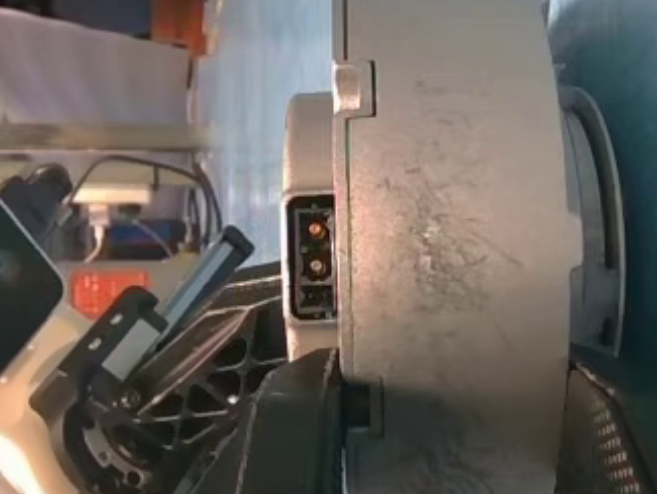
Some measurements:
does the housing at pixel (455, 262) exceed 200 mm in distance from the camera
no
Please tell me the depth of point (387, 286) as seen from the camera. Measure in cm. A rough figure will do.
9 cm
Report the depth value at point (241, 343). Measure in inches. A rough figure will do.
7 in
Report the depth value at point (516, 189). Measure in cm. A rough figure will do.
9 cm
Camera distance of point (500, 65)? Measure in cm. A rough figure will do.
10 cm
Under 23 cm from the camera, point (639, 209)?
yes
